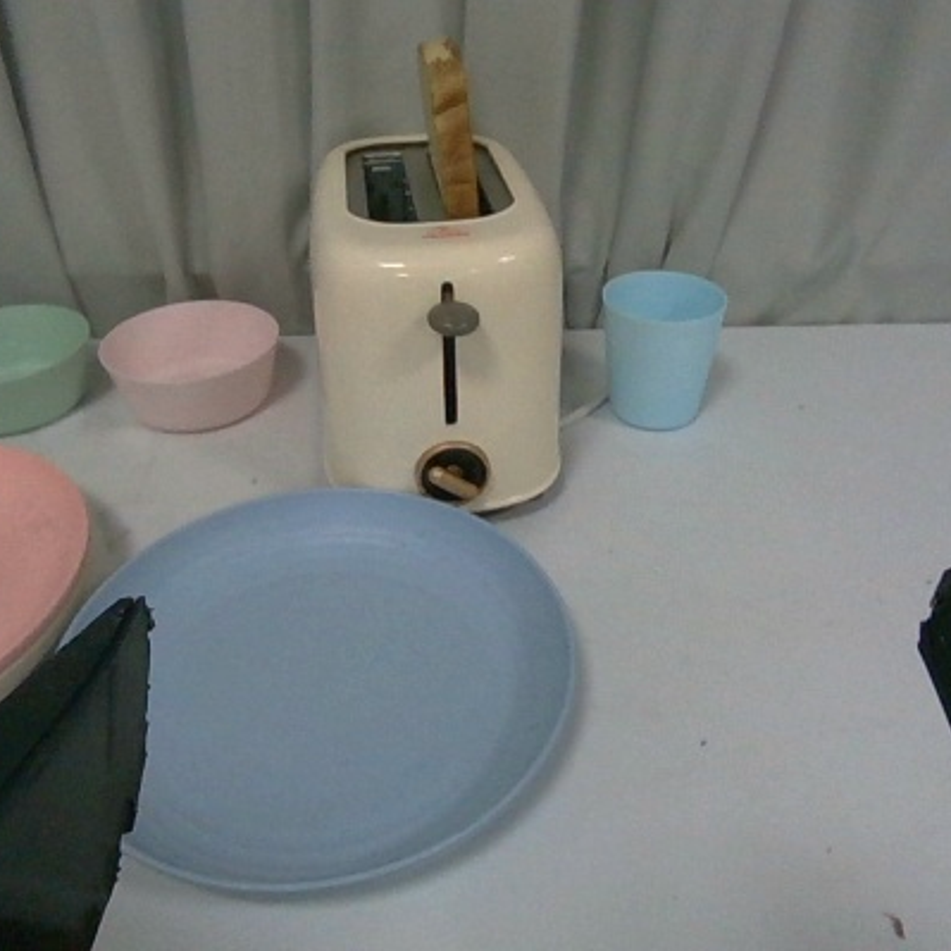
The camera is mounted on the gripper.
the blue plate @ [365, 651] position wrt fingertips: 3.5 centimetres to the left / 25.4 centimetres down / 24.3 centimetres forward
